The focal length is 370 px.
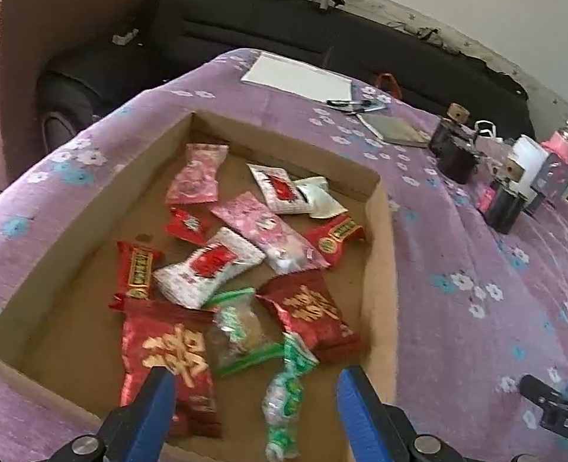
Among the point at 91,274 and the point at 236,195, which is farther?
the point at 236,195

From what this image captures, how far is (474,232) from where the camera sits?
16.24 inches

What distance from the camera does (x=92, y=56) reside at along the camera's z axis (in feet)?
3.761

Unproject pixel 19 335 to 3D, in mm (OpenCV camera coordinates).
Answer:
(-144, 53, 155)

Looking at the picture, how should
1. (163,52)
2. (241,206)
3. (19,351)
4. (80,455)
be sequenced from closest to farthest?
1. (80,455)
2. (19,351)
3. (241,206)
4. (163,52)

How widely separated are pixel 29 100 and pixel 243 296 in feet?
4.464

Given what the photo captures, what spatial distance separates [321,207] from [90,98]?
44.39 inches

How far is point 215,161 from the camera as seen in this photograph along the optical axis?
1.079 ft

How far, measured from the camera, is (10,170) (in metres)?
1.117

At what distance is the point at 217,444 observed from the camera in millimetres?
162

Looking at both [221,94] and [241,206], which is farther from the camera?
[221,94]

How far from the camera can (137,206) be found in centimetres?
27.6

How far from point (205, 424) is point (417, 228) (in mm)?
297

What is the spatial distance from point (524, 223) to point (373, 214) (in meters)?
0.313

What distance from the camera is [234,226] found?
27.5cm

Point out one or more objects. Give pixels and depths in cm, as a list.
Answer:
- shallow cardboard tray (384, 270): 26.6 cm

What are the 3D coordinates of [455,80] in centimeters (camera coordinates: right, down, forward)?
(77.4, -69.5, 142.2)

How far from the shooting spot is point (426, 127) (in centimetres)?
64.5
